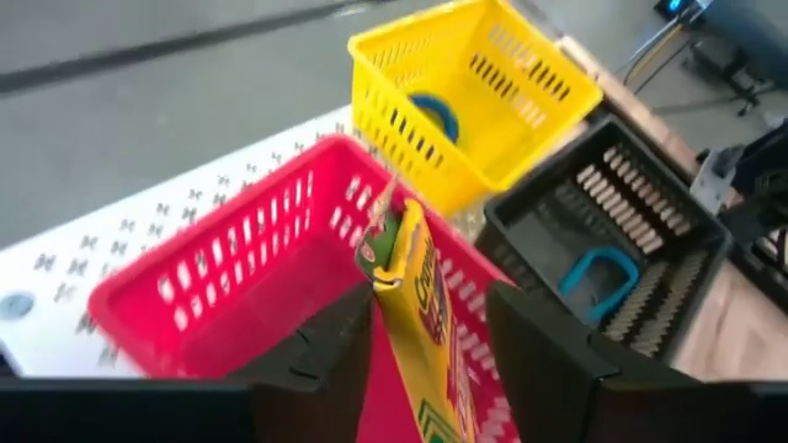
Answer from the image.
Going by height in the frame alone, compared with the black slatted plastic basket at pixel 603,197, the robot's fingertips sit lower.
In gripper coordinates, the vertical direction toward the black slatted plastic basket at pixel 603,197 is down.
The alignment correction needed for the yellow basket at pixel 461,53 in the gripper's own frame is 4.0 centimetres to the right and 7.6 centimetres up.
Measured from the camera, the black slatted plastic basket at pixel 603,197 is 29.8 centimetres away.
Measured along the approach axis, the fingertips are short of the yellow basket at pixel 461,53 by 24.8 centimetres.
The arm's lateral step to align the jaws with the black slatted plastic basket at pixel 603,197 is 14.4 centimetres to the right.
